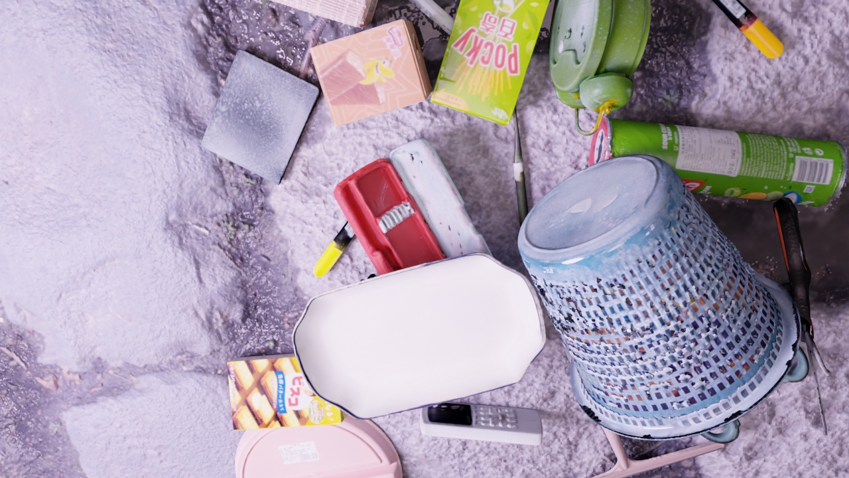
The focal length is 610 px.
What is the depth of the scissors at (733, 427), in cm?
72.7
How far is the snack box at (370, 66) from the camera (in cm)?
61.1
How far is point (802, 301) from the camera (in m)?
0.587
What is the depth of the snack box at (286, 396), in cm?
75.7
